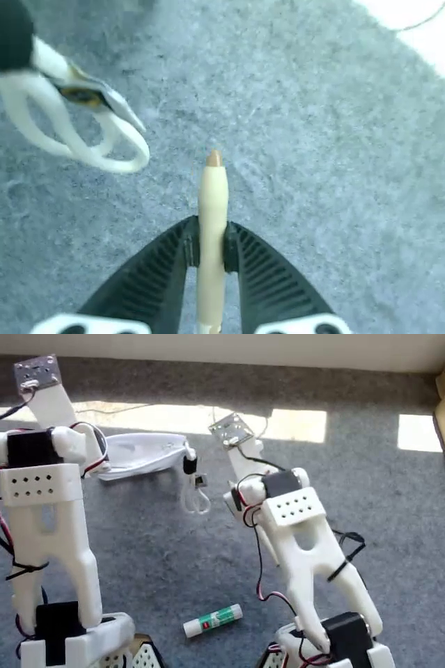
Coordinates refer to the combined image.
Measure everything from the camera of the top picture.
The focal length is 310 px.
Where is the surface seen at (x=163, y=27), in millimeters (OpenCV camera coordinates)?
(-42, -87, 196)

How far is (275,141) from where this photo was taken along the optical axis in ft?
0.675

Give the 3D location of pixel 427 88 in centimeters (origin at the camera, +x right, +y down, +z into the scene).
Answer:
(13.3, -5.3, 21.2)

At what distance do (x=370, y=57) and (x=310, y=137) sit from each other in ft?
0.215

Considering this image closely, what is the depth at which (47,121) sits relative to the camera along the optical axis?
19.4 centimetres

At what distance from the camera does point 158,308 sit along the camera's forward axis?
0.081 m

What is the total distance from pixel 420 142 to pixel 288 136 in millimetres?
91

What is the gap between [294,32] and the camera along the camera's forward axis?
20.3 centimetres

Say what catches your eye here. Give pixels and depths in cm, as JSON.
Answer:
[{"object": "cream pen", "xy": [212, 195], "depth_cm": 11.2}]

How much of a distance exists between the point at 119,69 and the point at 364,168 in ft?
0.561

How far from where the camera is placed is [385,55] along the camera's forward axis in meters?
0.209

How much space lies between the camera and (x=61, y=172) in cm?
19.6

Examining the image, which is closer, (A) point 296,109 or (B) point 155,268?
(B) point 155,268

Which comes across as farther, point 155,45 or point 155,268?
point 155,45

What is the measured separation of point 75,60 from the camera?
193 millimetres

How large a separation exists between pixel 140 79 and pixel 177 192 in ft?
0.246

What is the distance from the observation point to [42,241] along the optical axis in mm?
196
